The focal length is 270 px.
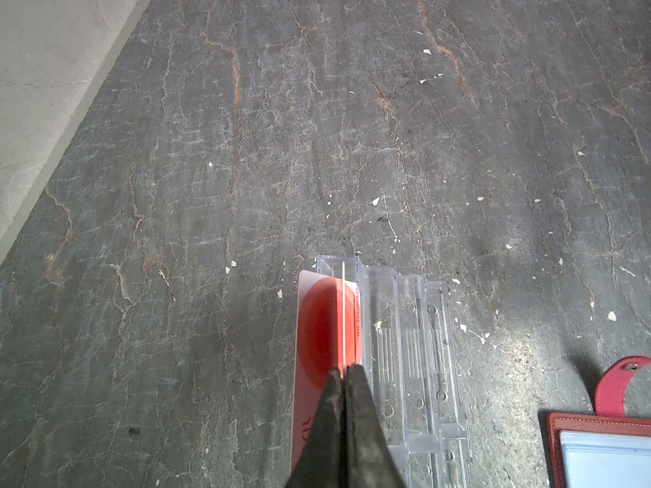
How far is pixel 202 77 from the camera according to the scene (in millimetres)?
333

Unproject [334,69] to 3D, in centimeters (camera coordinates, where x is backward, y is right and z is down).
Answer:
(-32.4, 1.2, -19.9)

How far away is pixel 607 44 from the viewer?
1.012 feet

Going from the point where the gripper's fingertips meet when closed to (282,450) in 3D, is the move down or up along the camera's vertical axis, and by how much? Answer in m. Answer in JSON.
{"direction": "down", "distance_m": 0.097}

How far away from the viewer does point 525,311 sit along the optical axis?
22.7 cm

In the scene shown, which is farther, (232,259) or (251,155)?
(251,155)

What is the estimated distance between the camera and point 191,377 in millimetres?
234

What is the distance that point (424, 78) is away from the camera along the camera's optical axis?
311 mm

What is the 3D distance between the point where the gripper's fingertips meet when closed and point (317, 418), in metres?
0.020

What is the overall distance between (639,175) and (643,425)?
0.222 meters

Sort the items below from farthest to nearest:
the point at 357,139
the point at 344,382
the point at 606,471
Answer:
the point at 357,139
the point at 606,471
the point at 344,382

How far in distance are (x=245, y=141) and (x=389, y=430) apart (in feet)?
0.942

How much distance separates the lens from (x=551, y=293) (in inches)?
9.02

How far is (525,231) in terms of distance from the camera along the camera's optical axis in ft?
0.810

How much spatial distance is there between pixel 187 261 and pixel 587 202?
393mm

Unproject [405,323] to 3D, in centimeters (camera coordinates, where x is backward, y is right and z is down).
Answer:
(-23.2, 7.0, 6.3)

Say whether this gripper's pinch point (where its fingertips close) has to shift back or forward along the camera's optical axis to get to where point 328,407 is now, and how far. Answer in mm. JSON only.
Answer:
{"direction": "back", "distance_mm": 17}

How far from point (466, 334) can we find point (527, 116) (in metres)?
0.241

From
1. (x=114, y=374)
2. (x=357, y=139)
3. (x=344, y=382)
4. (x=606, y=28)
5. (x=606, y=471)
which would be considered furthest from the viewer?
(x=606, y=28)

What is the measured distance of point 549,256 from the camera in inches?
9.38

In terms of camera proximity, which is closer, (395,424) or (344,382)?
(344,382)

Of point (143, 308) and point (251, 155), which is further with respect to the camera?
point (251, 155)

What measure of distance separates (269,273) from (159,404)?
0.406 ft

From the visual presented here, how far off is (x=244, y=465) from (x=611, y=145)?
17.77 inches

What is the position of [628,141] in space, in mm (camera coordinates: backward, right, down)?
(-267, 332, -105)

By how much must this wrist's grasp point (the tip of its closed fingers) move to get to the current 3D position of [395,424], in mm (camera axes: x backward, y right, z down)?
(-115, 48, 83)

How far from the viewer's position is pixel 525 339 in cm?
22.0
